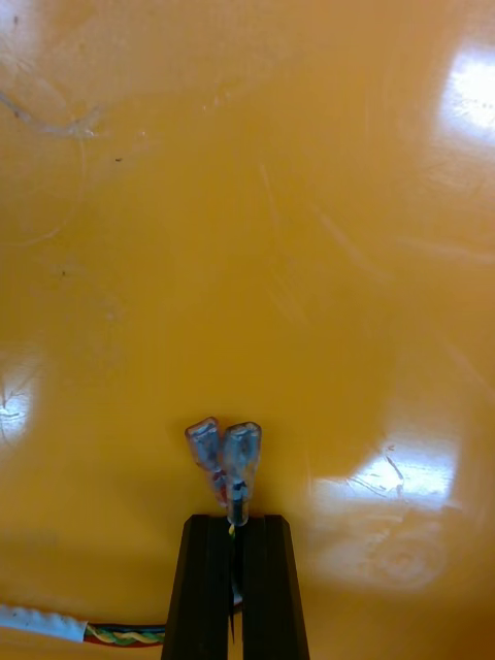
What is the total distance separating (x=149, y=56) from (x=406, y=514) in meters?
0.111

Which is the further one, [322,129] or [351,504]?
[351,504]

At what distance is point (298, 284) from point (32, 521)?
0.288 ft

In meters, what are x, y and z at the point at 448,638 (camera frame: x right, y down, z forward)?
(0.060, 0.088, 0.115)

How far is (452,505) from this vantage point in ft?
0.319

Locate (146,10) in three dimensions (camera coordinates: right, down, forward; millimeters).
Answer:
(-15, -51, 64)

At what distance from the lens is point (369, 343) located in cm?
8.3

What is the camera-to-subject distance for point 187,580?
82 mm

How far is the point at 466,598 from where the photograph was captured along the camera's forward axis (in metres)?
0.109

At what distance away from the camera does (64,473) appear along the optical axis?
0.096 meters

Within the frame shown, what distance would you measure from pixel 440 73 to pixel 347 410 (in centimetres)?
6.5

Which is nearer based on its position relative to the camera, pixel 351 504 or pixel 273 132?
pixel 273 132

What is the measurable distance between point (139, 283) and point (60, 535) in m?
0.071

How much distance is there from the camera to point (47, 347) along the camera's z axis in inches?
3.32

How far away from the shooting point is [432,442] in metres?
0.091

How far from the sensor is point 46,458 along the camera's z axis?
94 mm

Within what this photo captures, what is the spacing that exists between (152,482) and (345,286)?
0.063m

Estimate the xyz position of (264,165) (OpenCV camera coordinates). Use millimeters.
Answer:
(5, -29, 71)

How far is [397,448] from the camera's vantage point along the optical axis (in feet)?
0.301

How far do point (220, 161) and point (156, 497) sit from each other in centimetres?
7.7

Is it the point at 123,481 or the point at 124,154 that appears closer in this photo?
the point at 124,154
